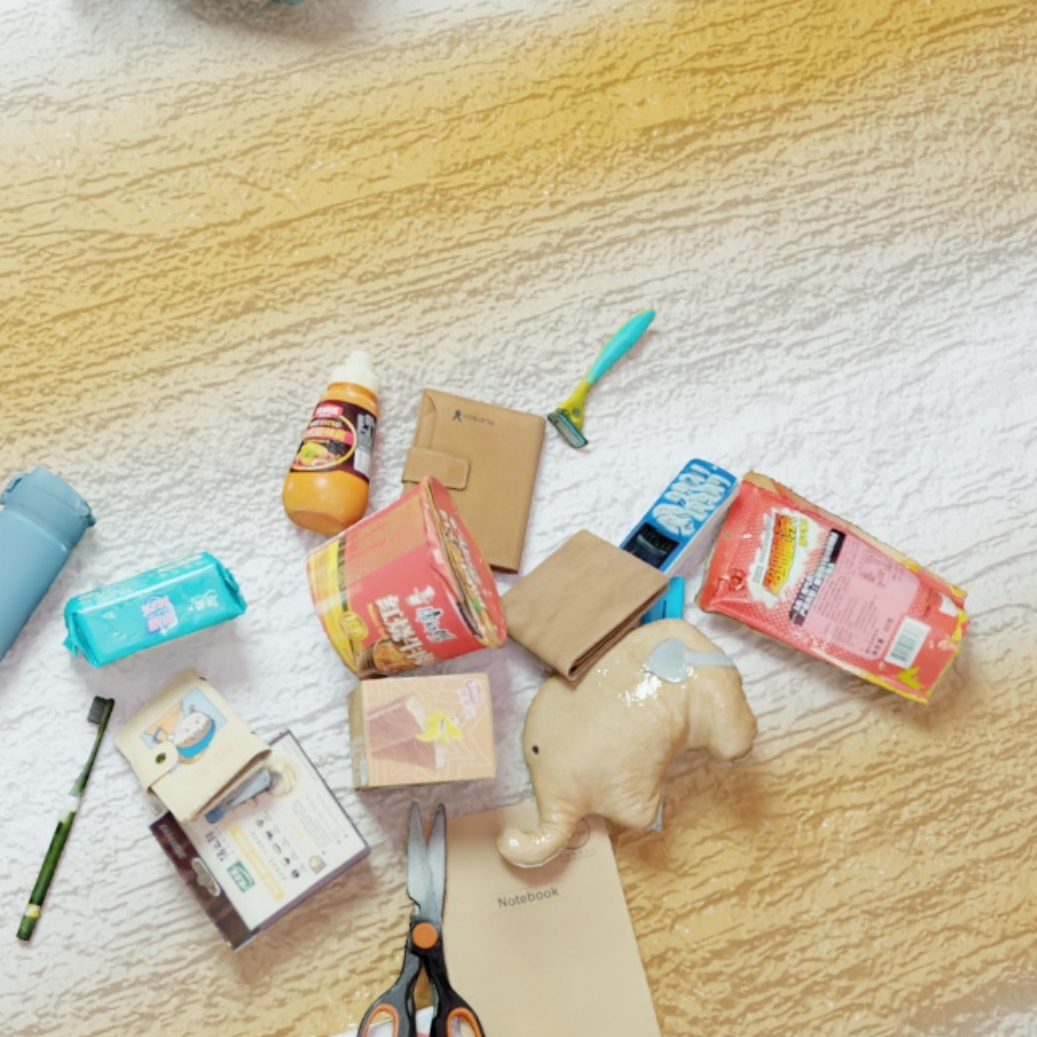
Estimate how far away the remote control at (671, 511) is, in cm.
118.3
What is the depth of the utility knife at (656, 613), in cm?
116.8
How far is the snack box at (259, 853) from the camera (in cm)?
108.4
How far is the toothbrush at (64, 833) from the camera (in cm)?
108.5
